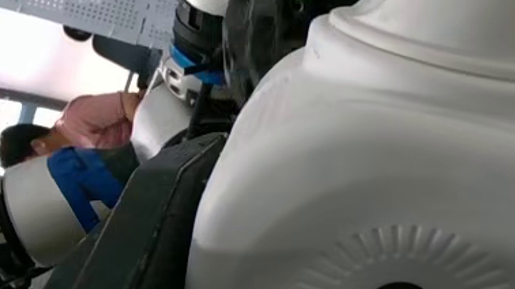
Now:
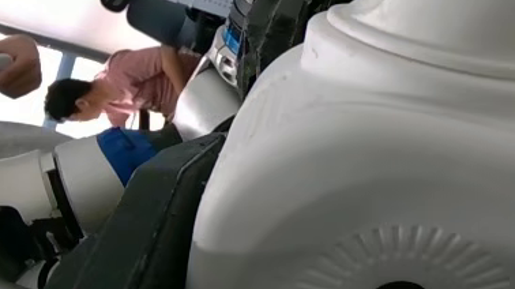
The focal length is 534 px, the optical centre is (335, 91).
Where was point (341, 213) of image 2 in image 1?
moved
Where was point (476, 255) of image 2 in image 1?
on the gripper
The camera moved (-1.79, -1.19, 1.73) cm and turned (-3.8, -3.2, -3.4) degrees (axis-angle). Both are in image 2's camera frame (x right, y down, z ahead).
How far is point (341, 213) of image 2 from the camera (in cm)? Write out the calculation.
Same point in image 1: it moved, so can't triangulate
Depth by eye ~ 6.3 cm
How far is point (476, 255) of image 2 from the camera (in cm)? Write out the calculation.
Same point in image 1: it moves with the camera, so can't triangulate
Depth by eye ~ 6.5 cm
